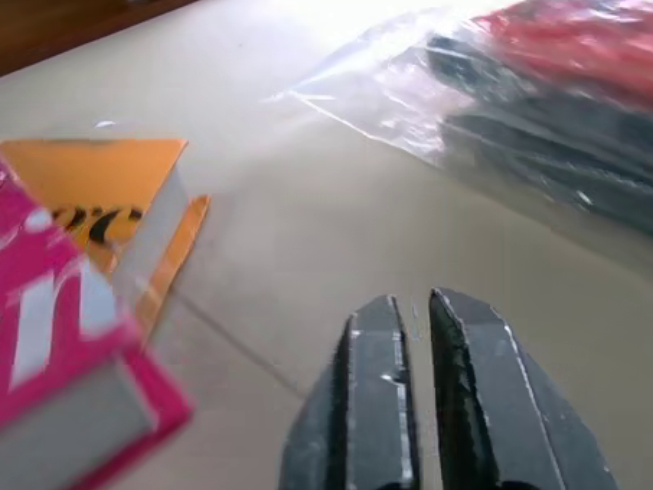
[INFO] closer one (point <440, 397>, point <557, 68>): Point <440, 397>.
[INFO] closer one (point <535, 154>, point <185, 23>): Point <535, 154>.
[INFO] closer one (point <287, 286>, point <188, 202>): Point <287, 286>.
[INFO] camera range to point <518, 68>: 188mm.
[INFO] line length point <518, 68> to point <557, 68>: 15mm.
